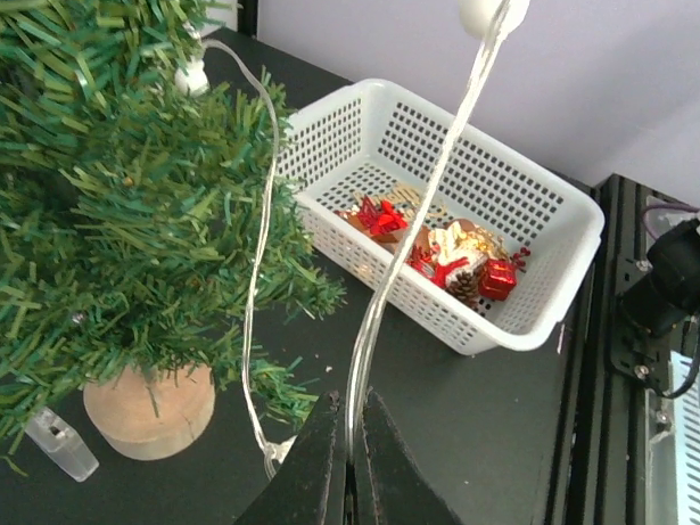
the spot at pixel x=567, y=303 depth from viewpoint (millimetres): 416
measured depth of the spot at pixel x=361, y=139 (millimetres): 626
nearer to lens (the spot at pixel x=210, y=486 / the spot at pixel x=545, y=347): spot at pixel x=210, y=486
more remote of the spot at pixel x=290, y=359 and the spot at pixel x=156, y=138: spot at pixel x=290, y=359
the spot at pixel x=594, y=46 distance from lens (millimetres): 655
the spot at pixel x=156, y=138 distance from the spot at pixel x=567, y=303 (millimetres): 388
